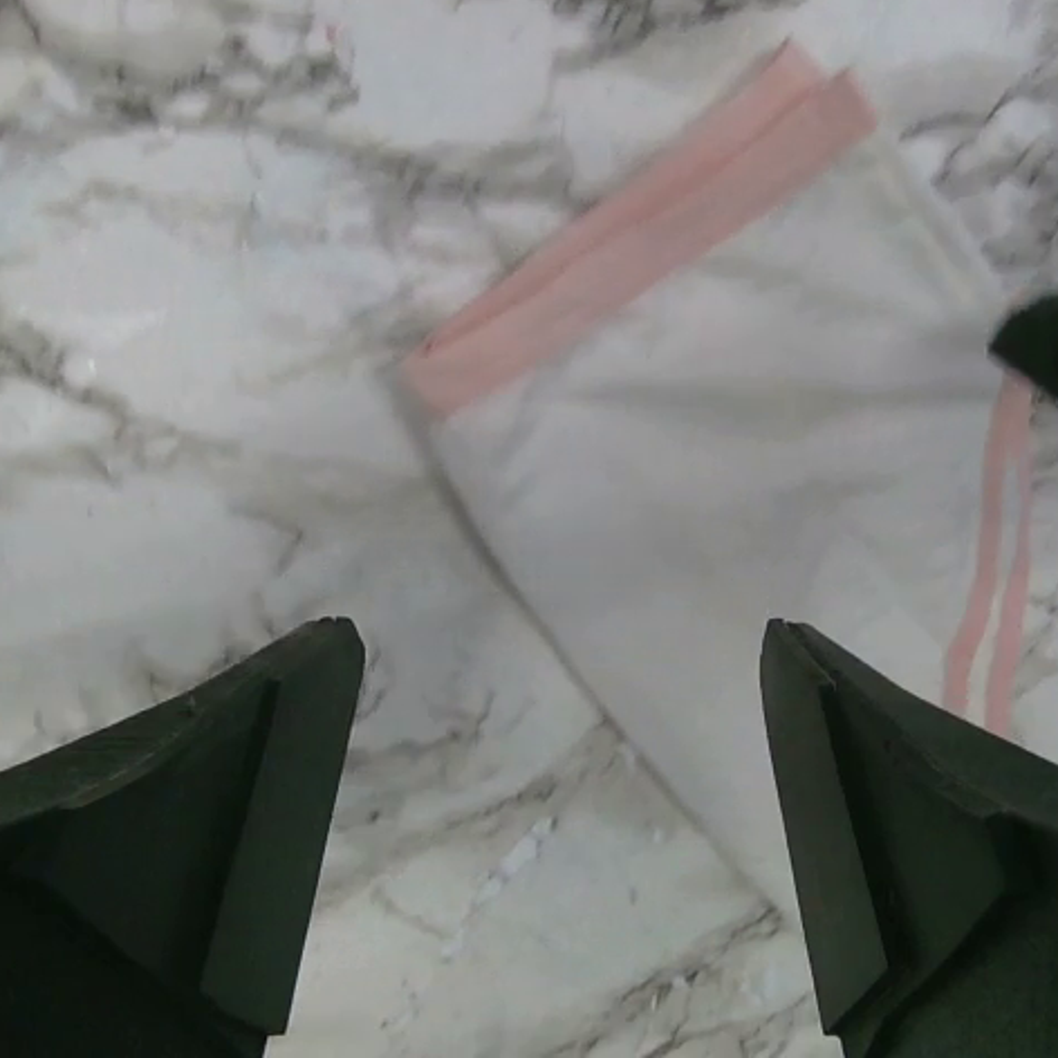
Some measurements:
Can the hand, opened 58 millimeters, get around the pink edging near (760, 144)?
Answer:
yes
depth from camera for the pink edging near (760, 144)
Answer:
23.7 centimeters
